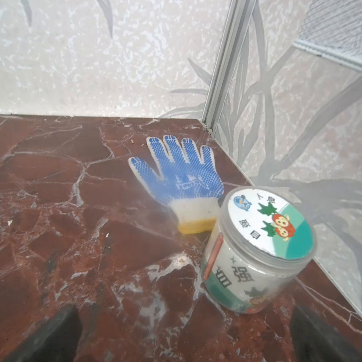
To reach the printed lid at pixel (258, 251), the hand has to go right.
Taken left-right from the claw, the blue-dotted white work glove at pixel (182, 178) is located 0.4 cm to the right.
To be level with the blue-dotted white work glove at pixel (182, 178), the gripper must still advance 25.0 cm.
